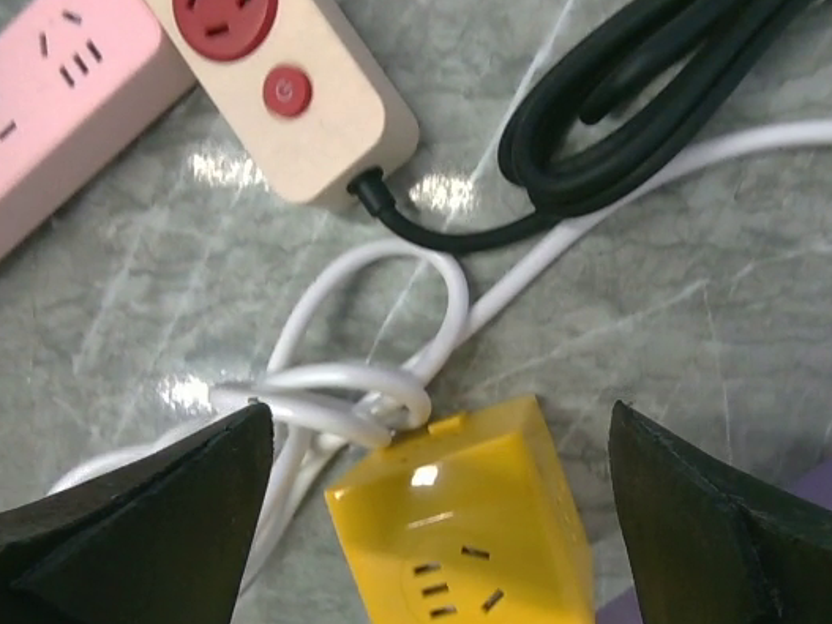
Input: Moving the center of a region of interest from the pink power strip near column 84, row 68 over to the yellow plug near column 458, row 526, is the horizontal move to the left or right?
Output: right
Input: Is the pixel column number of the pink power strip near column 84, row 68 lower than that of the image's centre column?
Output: yes
